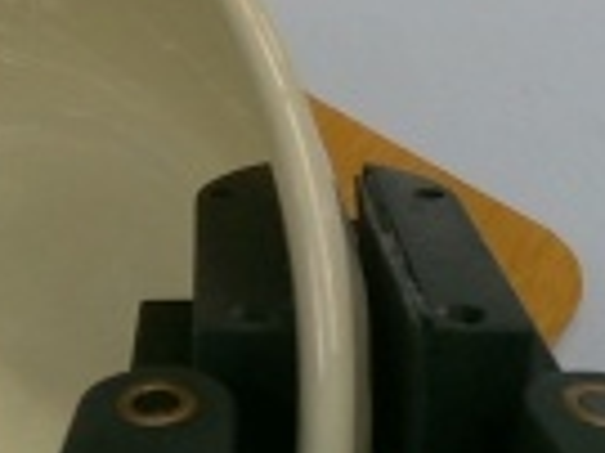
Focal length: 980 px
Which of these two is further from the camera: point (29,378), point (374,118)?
Point (374,118)
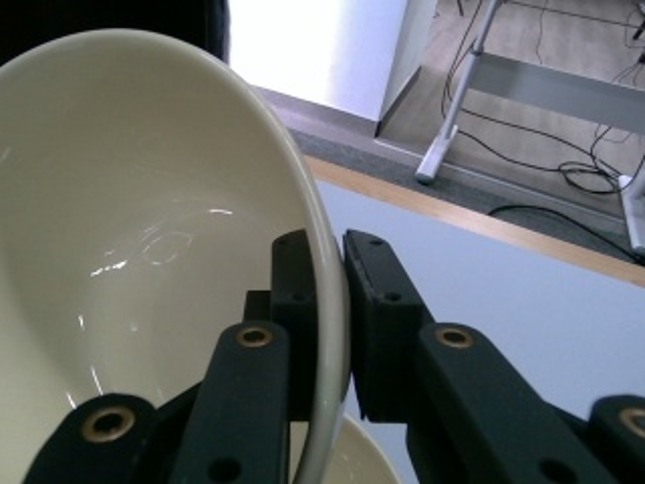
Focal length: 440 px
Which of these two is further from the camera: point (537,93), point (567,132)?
Point (567,132)
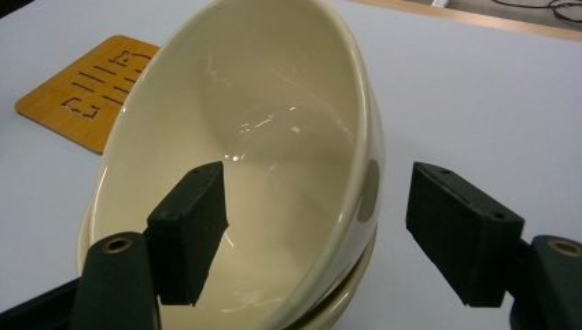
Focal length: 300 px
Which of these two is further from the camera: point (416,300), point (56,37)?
Point (56,37)
